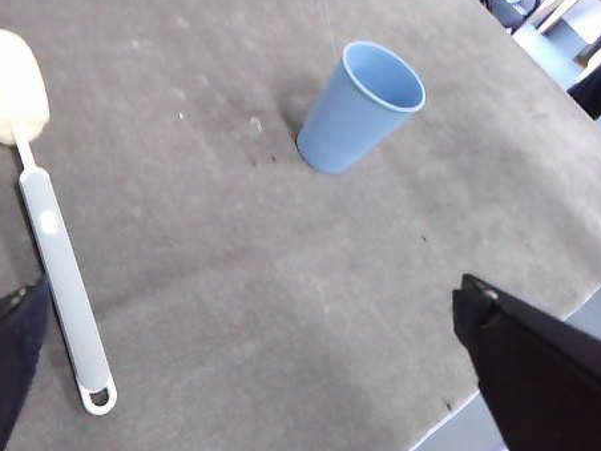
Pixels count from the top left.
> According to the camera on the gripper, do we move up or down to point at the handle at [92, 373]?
down
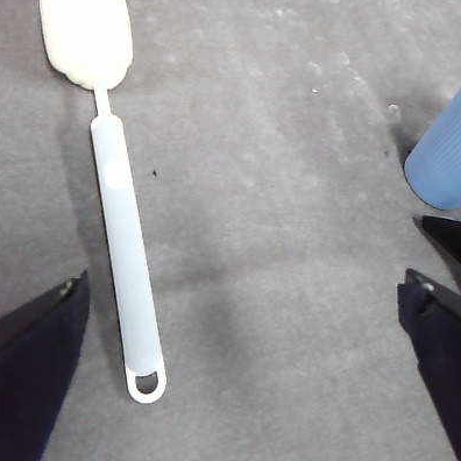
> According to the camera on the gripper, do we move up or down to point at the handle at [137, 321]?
down
